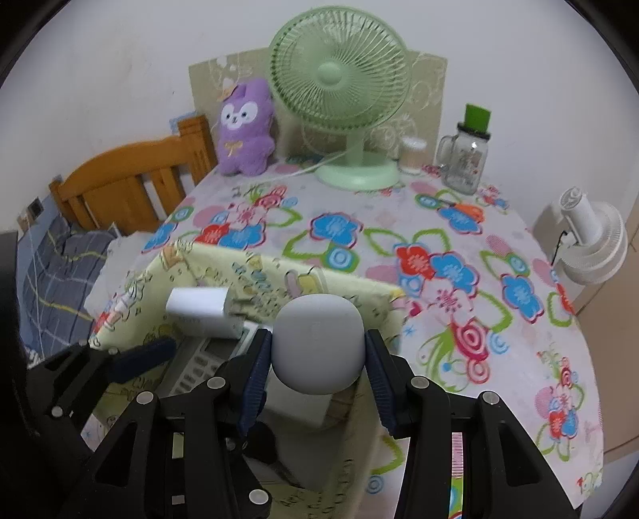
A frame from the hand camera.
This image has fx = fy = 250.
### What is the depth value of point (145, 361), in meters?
About 0.119 meters

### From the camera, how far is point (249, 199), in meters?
About 0.419 meters

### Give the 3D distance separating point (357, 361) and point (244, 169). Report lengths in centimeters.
About 48.6 centimeters

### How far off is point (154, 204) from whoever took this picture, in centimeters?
About 67.9 centimeters

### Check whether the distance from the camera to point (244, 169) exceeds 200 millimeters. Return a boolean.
True

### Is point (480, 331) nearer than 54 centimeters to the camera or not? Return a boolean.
True

